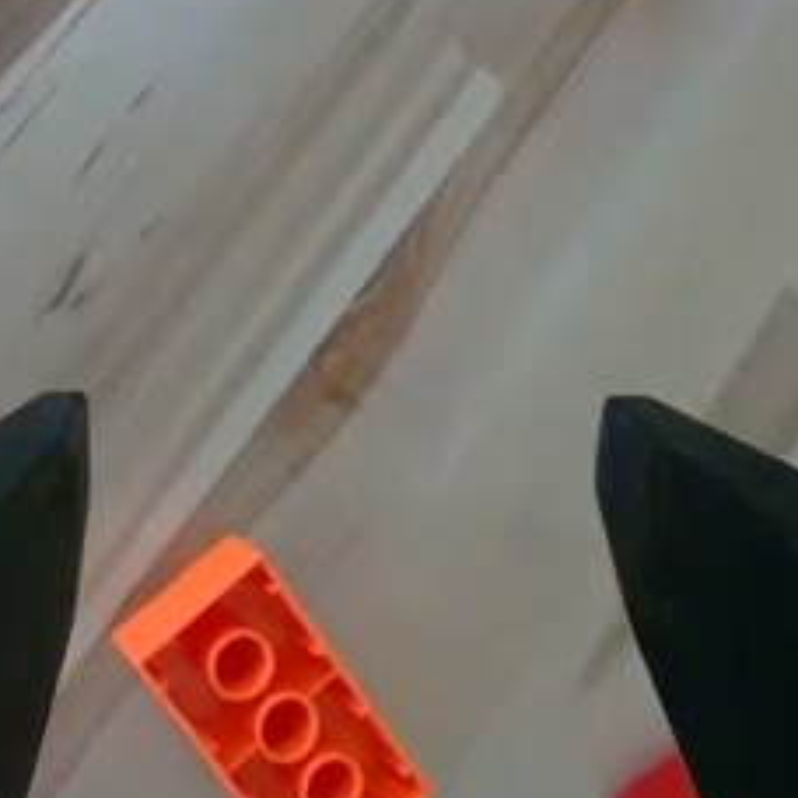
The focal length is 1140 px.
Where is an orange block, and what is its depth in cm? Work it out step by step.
Position in the image: (225, 645)
Opposite edges: (214, 765), (341, 665)
Size in pixels = sqrt((341 - 214)^2 + (765 - 665)^2) = 162 px
True size: about 3.1 cm
Distance = focal length * true size / size in pixels = 1140 * 3.1 / 162 = 21.8 cm
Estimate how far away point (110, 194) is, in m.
0.23
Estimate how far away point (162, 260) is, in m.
0.24
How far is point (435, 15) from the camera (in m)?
0.26
